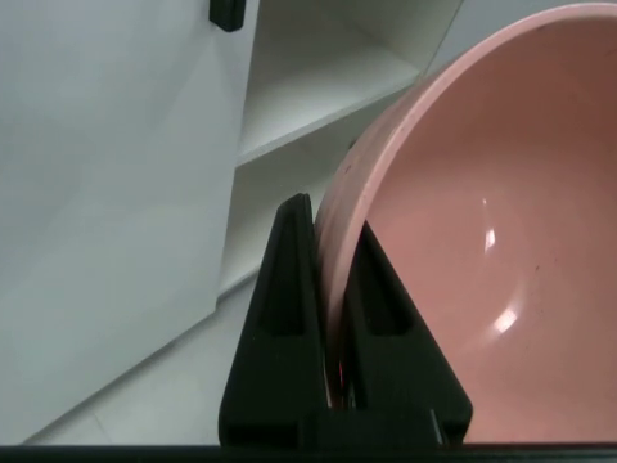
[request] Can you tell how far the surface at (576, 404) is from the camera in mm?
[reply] ~169 mm
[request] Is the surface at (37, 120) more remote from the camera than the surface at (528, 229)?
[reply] yes
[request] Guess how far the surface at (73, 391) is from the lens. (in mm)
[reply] ~473 mm
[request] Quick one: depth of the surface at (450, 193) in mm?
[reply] ~166 mm
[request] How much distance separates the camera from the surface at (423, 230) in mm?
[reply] ~165 mm
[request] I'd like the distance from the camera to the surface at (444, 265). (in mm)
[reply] ~172 mm
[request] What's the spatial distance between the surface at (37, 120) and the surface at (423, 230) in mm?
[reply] ~203 mm
